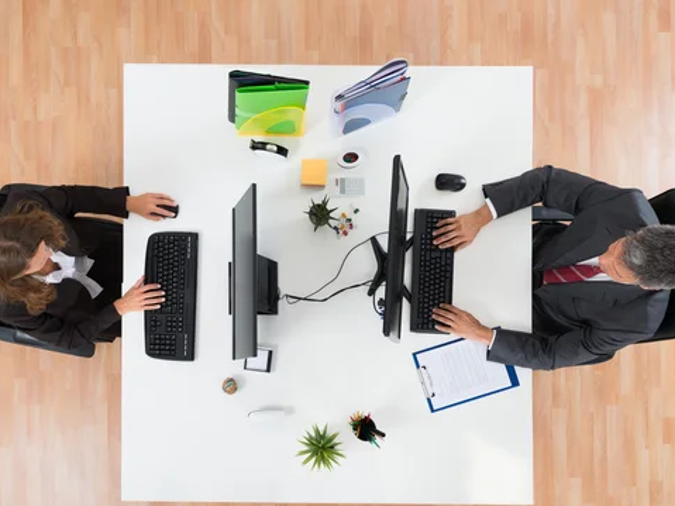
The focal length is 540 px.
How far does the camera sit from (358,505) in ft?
9.17

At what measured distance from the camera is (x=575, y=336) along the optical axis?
199cm

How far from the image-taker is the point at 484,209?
79.3 inches

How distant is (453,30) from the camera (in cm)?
292

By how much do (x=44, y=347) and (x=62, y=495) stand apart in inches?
43.8

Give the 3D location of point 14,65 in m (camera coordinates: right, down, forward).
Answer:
(-1.73, -1.00, 2.80)

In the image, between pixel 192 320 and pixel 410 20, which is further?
pixel 410 20

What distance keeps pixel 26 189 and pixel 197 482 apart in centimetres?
125

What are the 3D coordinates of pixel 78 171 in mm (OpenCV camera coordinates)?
(-1376, -433, 2805)

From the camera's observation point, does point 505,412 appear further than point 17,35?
No

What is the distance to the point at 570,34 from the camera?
9.71 feet

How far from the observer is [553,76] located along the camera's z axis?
295 centimetres

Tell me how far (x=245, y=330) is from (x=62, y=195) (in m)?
0.93

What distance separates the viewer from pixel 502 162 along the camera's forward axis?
6.82 ft

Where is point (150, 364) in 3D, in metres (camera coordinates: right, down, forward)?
(-0.69, 0.41, 1.97)

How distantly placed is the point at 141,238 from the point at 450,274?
1.15 meters

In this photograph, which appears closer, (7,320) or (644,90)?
(7,320)

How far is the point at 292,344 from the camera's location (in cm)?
200

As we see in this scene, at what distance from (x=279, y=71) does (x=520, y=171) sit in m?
0.98

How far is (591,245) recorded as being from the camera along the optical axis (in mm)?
1976

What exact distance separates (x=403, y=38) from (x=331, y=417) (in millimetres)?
1996
